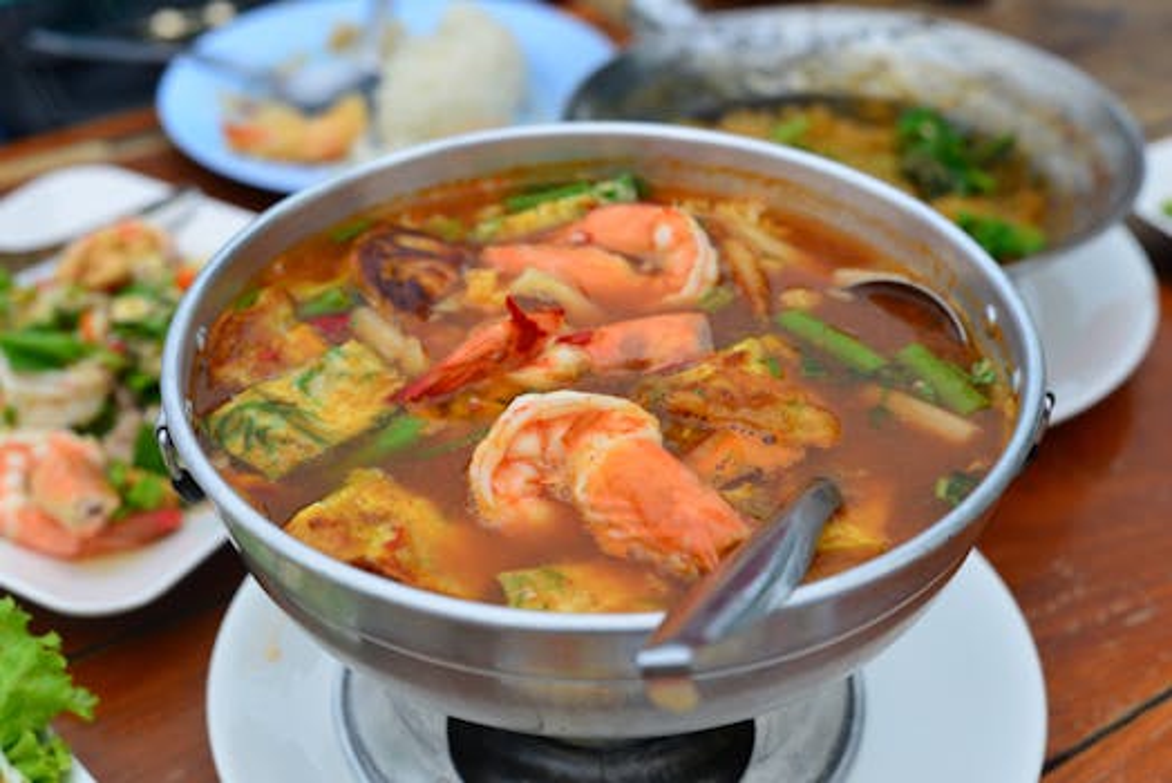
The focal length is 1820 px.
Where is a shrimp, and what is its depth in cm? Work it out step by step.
Pixel: (562, 352)
Edge pixels: (401, 390), (710, 332)
Size in the image = sqrt((710 - 401)^2 + (390 - 332)^2) = 314 px
Physical size: about 8.7 cm
Distance = focal length * physical size / size in the image = 1820 * 8.7 / 314 = 50.4 cm
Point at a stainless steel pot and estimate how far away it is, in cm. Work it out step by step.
Pixel: (602, 647)
Edge pixels: (233, 540), (1038, 379)
Size in the image = sqrt((1038 - 233)^2 + (540 - 379)^2) = 821 px
Physical size: about 19.1 cm
Distance = focal length * physical size / size in the image = 1820 * 19.1 / 821 = 42.3 cm
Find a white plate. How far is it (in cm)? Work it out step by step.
Pixel: (1092, 318)
Edge pixels: (1067, 419), (1110, 229)
Size in the image = sqrt((1110 - 1067)^2 + (419 - 229)^2) = 195 px
Physical size: about 7.4 cm
Distance = focal length * physical size / size in the image = 1820 * 7.4 / 195 = 69.1 cm
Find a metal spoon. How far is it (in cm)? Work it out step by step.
Pixel: (734, 596)
Edge pixels: (647, 694), (837, 486)
Size in the image = sqrt((837 - 647)^2 + (694 - 486)^2) = 282 px
Physical size: about 6.1 cm
Distance = focal length * physical size / size in the image = 1820 * 6.1 / 282 = 39.4 cm
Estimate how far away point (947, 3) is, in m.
1.032
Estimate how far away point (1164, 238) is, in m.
0.760
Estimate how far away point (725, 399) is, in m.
0.486
